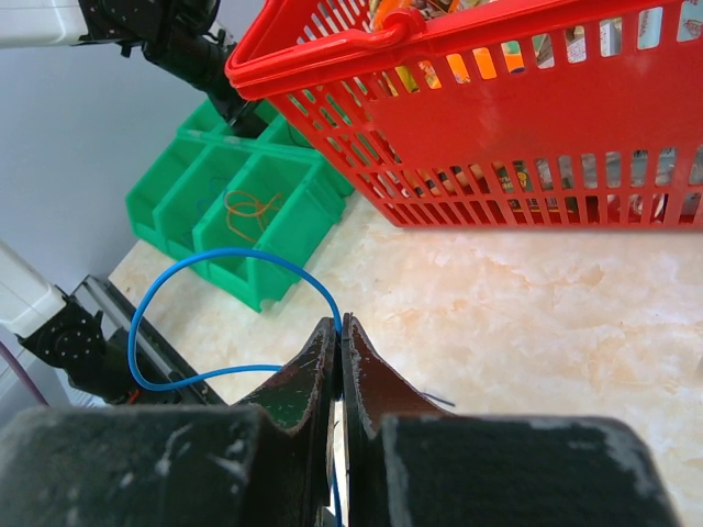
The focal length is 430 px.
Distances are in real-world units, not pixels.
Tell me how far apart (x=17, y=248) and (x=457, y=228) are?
0.691 m

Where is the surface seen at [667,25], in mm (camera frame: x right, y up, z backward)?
(145, 111, -196)

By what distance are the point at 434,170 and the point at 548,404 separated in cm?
20.1

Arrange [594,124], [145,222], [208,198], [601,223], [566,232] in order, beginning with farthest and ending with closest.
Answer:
[145,222], [208,198], [566,232], [601,223], [594,124]

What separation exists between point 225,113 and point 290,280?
0.247 metres

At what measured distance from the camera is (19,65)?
0.615 m

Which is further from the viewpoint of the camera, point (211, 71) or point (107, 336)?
point (107, 336)

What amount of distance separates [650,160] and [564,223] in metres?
0.096

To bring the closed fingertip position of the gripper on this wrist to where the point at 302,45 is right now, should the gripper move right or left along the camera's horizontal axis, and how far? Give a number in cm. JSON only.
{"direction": "left", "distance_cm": 2.6}

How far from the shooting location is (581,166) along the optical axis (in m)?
0.297

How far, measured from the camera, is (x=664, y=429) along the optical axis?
0.915 feet

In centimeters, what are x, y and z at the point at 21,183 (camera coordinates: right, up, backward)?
(-51.3, 13.0, -66.1)

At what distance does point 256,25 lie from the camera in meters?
0.328

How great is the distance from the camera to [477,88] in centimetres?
26.1

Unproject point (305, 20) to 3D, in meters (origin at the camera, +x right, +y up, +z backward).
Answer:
(-0.039, 0.210, -0.363)

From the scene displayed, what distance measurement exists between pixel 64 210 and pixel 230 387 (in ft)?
1.563

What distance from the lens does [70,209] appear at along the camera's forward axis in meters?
0.717

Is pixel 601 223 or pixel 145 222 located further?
pixel 145 222

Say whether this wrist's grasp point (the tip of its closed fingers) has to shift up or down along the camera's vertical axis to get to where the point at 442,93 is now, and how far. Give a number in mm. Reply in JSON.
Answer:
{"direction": "up", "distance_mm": 131}

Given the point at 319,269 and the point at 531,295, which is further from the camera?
the point at 319,269

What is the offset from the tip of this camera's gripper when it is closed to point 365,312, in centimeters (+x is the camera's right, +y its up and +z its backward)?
(1.8, -2.6, -29.3)

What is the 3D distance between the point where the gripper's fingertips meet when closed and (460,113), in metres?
0.197

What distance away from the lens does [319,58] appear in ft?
0.855

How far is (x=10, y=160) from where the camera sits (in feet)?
2.112

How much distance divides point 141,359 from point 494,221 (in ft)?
1.535

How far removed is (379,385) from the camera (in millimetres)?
88

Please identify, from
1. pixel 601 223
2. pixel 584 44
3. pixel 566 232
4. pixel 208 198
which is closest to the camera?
pixel 584 44
